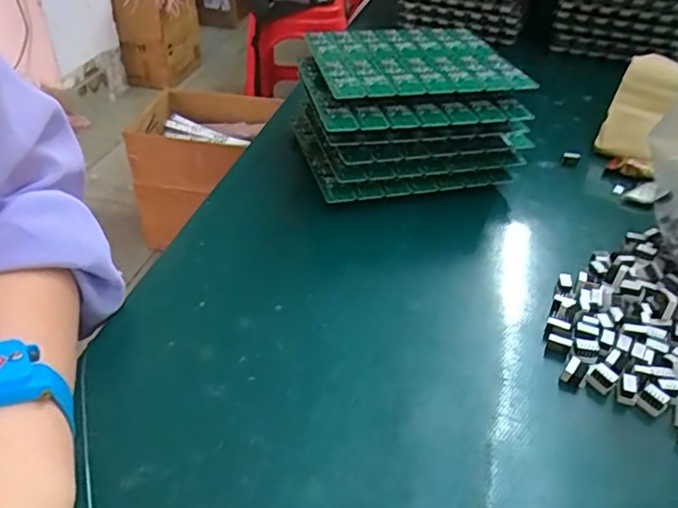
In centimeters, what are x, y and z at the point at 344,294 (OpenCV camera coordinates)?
(0.3, 2.5, 35.9)

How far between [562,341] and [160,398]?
0.727 ft

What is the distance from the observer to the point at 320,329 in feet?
1.094

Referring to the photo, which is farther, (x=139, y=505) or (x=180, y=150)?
(x=180, y=150)

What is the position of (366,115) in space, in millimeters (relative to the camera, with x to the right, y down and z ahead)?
(19, -95, 396)

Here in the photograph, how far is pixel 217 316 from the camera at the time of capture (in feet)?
1.095

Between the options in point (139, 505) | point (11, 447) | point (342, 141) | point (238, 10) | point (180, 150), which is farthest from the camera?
point (238, 10)

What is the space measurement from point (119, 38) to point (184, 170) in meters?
0.972

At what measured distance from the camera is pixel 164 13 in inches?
72.07

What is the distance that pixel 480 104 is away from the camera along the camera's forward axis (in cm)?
41.7

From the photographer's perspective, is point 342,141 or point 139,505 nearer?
point 139,505

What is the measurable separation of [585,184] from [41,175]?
0.414 m

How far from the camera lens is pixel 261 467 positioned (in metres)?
0.265

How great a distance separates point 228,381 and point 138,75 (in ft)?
6.313

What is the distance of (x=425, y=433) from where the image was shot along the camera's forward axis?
281 mm

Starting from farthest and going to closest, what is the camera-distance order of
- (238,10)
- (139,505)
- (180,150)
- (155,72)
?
1. (238,10)
2. (155,72)
3. (180,150)
4. (139,505)

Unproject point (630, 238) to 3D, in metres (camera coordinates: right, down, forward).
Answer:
(0.205, -0.011, 0.405)

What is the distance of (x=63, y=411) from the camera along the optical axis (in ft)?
0.752

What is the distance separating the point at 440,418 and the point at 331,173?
21.2 centimetres

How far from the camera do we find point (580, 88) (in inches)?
24.13

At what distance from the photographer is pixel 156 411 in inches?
11.18

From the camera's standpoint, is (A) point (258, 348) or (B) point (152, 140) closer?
(A) point (258, 348)

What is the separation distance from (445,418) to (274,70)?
5.774 ft
